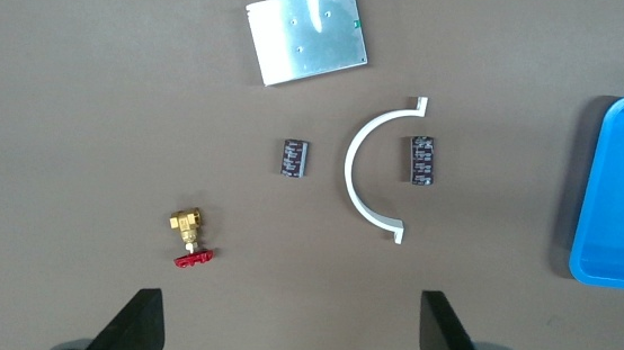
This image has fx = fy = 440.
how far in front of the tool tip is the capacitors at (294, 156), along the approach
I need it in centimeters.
40.5
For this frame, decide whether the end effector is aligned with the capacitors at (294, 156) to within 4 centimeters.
Yes
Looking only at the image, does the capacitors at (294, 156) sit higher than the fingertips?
Yes
